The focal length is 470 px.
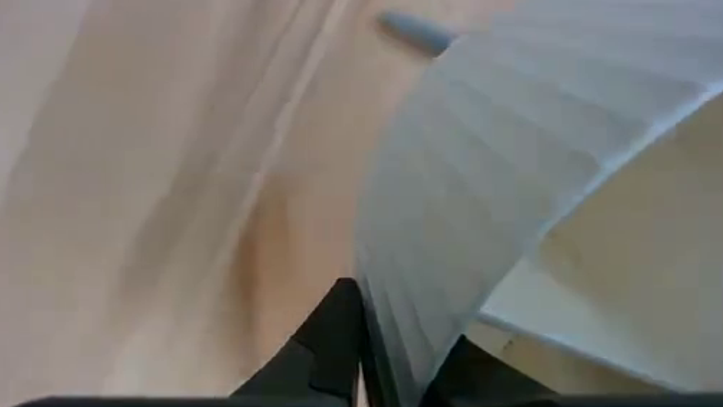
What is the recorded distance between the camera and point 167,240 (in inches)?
7.43

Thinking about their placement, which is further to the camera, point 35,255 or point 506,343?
point 35,255

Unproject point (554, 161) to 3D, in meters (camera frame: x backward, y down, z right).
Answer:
(-0.064, -0.005, 0.025)

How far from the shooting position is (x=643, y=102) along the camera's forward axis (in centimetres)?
5.9

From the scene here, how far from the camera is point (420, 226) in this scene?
8.3 centimetres

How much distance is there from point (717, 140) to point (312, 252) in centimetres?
14.4

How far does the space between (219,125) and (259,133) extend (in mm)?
17

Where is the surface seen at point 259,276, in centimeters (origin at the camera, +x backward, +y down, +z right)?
(-19.9, 3.2, -4.4)

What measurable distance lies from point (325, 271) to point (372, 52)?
0.328 ft

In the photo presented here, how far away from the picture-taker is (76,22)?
18.0cm

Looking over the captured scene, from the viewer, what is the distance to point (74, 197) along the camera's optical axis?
0.18 metres

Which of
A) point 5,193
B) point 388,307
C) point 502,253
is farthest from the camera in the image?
point 5,193

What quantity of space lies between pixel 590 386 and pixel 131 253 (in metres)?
0.17

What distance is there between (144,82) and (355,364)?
0.17 metres

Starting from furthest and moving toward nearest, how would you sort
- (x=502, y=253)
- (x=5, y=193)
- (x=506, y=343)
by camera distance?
1. (x=5, y=193)
2. (x=506, y=343)
3. (x=502, y=253)

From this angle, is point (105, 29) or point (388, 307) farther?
point (105, 29)

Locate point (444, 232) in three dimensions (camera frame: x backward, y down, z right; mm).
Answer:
(-76, 5, 13)

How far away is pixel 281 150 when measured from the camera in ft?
0.66

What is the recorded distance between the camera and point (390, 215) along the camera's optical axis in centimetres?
9.6

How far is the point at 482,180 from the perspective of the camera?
0.244 ft

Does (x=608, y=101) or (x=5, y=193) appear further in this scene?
(x=5, y=193)

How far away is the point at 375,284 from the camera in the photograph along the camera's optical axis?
0.303 ft

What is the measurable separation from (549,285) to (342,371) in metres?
0.10
